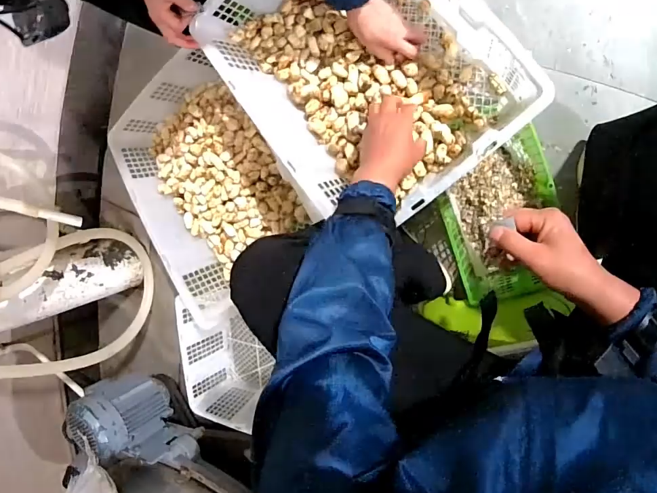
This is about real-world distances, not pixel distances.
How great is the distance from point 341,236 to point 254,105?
30.9 cm

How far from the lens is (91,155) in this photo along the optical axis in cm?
131.5

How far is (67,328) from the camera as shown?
4.989 feet

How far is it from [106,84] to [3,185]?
0.515 metres

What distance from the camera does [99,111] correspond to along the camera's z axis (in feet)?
4.180

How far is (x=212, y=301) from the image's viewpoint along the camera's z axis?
0.867m

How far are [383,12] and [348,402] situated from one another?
528mm

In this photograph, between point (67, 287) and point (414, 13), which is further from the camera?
point (67, 287)

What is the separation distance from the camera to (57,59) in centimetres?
107.0

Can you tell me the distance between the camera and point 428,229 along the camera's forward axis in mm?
885

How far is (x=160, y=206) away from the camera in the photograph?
33.95 inches

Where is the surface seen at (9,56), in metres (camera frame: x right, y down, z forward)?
(-0.991, -0.553, 0.899)

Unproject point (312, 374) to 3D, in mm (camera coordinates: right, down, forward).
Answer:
(-13, 110, 344)

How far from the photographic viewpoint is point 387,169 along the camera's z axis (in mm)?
486

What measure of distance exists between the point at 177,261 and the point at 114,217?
2.002ft

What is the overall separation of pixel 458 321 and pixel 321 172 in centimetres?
37.7

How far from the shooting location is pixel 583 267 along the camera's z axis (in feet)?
1.093

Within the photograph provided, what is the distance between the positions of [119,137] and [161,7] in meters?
0.399

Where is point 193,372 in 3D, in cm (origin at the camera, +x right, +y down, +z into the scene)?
(-36.1, 35.4, 105.9)
